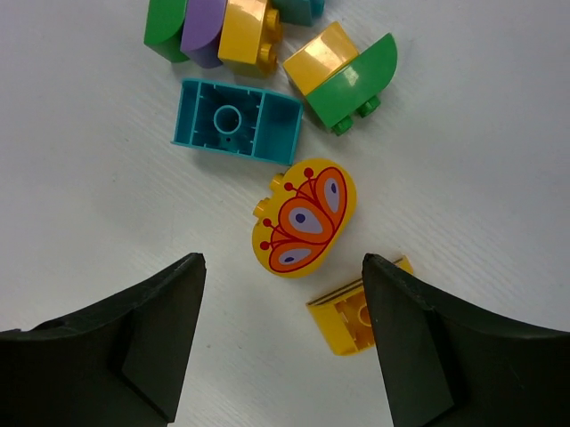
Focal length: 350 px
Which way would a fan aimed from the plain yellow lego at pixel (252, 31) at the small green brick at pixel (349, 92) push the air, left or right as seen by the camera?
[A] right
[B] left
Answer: A
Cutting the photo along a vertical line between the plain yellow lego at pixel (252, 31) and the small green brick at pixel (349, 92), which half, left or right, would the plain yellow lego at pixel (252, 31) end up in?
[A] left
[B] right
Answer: A
